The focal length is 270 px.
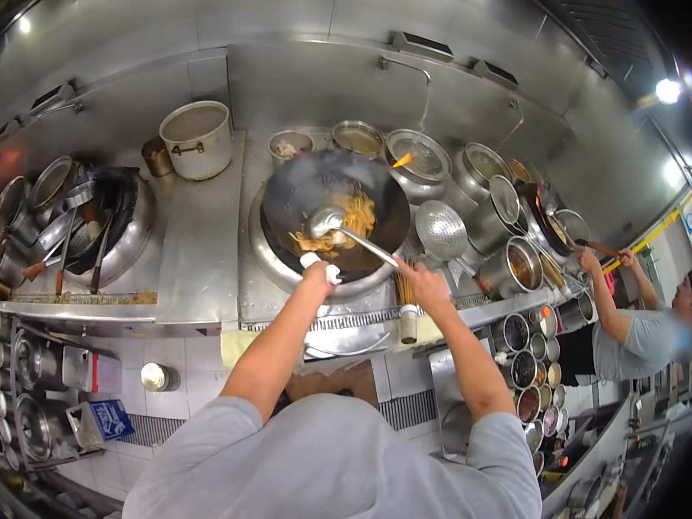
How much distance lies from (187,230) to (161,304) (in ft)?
0.940

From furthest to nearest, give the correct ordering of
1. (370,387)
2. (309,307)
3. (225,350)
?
1. (370,387)
2. (225,350)
3. (309,307)

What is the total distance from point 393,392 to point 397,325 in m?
0.957

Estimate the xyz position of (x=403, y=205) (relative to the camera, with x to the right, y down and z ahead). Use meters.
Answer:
(0.184, -0.168, 0.813)

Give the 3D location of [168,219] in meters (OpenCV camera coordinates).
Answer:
(-0.683, -0.158, 0.851)

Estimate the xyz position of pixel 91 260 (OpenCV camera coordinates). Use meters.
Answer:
(-0.908, 0.005, 0.620)

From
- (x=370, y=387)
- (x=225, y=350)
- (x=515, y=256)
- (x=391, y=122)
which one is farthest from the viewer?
(x=370, y=387)

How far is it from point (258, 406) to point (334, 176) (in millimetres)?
786

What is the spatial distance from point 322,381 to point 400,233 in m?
1.053

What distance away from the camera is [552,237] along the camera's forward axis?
1.192 meters

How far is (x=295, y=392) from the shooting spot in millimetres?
1361

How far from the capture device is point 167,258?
758mm

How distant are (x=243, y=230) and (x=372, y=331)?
56.6 centimetres

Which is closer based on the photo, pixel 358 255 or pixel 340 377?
pixel 358 255

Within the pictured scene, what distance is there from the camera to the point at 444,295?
1.845ft

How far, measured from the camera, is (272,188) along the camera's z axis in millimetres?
732

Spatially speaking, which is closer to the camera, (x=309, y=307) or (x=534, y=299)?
(x=309, y=307)

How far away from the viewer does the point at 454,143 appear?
155.6 centimetres

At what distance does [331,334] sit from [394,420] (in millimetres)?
1132

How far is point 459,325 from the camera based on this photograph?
49.4 cm

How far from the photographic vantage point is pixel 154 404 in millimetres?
1149

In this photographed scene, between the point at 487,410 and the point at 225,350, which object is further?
the point at 225,350

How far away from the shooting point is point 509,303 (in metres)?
0.957
